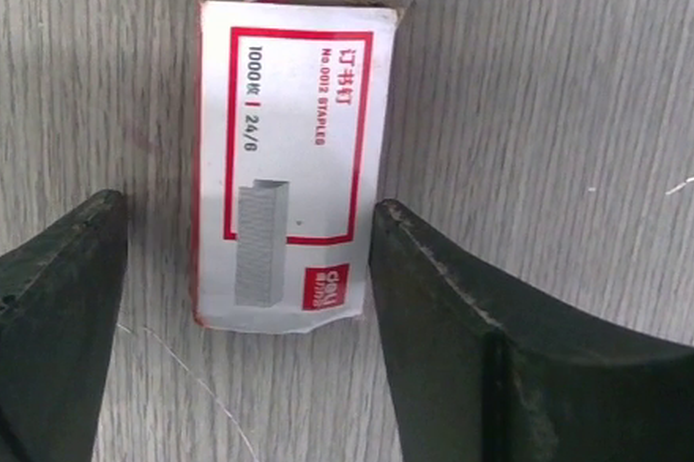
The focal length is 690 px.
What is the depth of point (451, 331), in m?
0.09
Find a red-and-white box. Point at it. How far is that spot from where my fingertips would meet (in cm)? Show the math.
Where the fingertips would meet: at (244, 214), depth ≈ 14.9 cm
Red-and-white box: at (297, 59), depth ≈ 12.3 cm
Ahead = object depth - fingertip depth = 12.3 - 14.9 = -2.6 cm
Right of the fingertips ≈ 1.0 cm
Down from the fingertips ≈ -3.1 cm
Straight-line distance = sqrt(ahead^2 + right^2 + down^2) = sqrt((-2.6)^2 + 1.0^2 + (-3.1)^2) = 4.2 cm
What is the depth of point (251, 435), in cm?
17.4
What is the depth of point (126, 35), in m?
0.14
